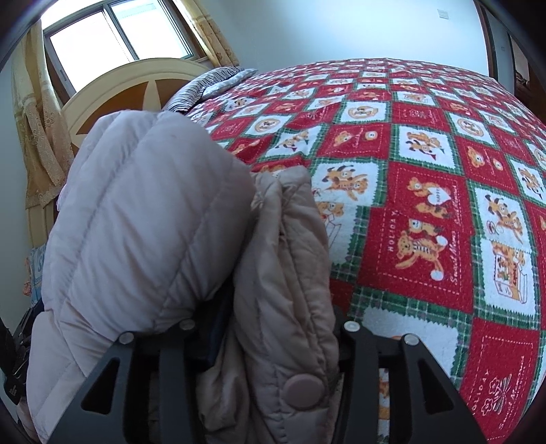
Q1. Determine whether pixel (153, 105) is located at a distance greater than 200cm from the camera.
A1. no

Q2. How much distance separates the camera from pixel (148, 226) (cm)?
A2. Along the camera's viewing axis, pixel (148, 226) is 6.5cm out.

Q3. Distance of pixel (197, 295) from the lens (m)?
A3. In camera coordinates, pixel (197, 295) has a depth of 0.080m.

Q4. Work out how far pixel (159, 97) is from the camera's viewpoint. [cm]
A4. The z-distance from the camera to pixel (159, 97) is 102.9cm.

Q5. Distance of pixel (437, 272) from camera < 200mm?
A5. yes

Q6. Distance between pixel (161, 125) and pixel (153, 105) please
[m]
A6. The vector from pixel (161, 125) to pixel (153, 105) has a length of 1.407m.

